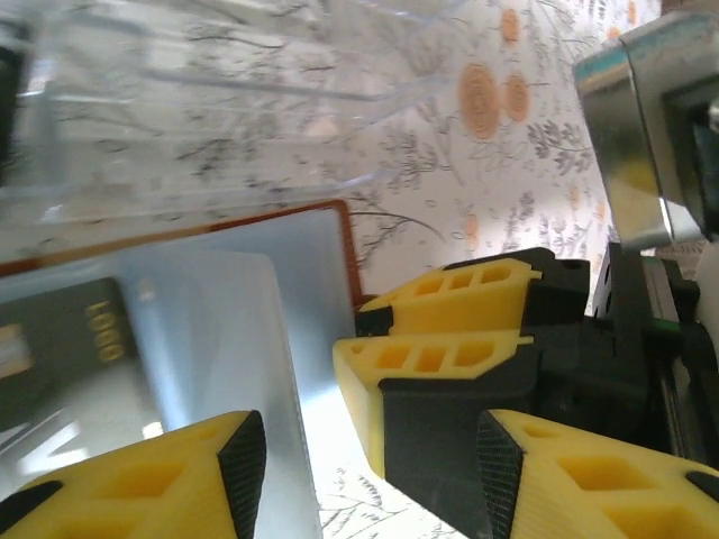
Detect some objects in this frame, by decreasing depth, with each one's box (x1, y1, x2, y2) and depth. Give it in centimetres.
black object: [355, 248, 590, 337]; 12.7 cm
clear plastic tray: [0, 0, 464, 221]; 12.0 cm
black object: [379, 346, 539, 537]; 10.6 cm
dark gray bank card: [0, 278, 162, 499]; 10.5 cm

